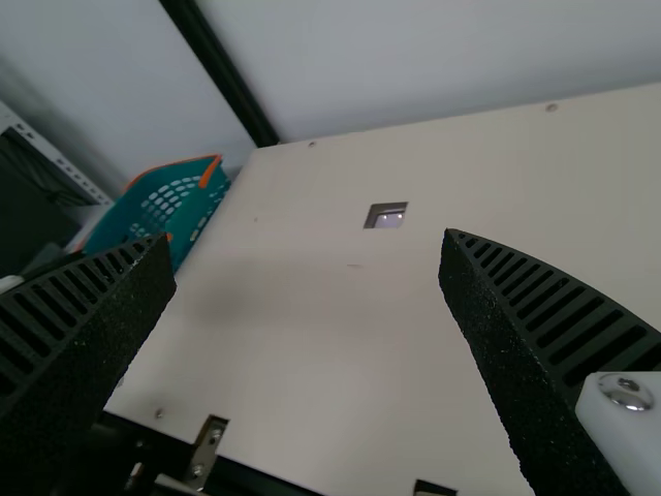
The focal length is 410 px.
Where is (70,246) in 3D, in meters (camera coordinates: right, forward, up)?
(-0.800, 1.234, 0.003)

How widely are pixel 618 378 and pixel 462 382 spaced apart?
0.40 m

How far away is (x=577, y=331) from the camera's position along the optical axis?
74 millimetres

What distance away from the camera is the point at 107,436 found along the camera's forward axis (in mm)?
534

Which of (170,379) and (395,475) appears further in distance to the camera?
(170,379)

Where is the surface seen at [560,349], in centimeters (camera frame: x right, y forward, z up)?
(4.1, 7.2, -1.8)

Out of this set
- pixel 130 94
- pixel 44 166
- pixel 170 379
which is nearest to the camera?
pixel 170 379

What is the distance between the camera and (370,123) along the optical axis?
0.83 meters

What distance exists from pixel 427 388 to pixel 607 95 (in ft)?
1.63

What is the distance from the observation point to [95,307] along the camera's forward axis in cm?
8.4

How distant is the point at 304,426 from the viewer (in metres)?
0.47

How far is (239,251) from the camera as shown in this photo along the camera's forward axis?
28.63 inches

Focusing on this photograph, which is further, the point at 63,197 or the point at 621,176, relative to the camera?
the point at 63,197

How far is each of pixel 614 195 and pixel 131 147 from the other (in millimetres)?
1195

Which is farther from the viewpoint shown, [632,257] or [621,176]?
[621,176]

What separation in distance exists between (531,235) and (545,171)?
4.39 inches

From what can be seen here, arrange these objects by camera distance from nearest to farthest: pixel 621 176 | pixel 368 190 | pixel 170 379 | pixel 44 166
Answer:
pixel 621 176
pixel 170 379
pixel 368 190
pixel 44 166

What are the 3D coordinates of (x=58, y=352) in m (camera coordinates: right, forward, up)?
(-0.049, 0.072, -0.019)

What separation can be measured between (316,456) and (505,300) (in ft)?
1.37

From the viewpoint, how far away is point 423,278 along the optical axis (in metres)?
0.52

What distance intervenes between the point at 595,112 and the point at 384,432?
1.717 feet

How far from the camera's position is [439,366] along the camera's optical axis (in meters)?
0.45

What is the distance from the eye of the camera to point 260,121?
35.34 inches
